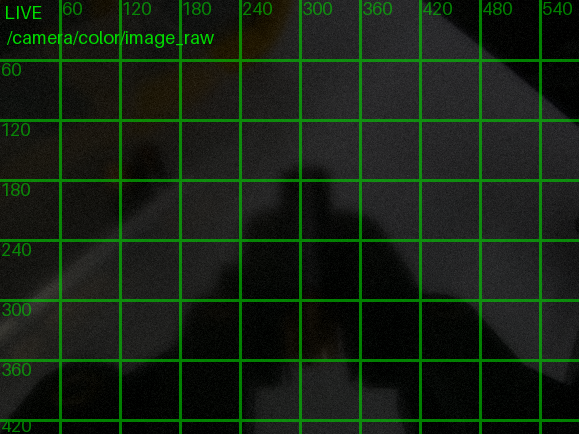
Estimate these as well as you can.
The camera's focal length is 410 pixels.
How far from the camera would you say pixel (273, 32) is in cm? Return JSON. {"answer_cm": 28.5}
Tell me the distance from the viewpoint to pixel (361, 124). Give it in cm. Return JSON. {"answer_cm": 31.2}
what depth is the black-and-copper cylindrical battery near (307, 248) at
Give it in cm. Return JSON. {"answer_cm": 10.0}
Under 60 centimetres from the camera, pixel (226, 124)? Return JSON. {"answer": true}
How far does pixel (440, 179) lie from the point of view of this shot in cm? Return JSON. {"answer_cm": 31.4}
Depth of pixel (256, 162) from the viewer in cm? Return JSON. {"answer_cm": 26.3}
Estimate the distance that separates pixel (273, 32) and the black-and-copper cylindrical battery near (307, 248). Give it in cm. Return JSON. {"answer_cm": 23.0}
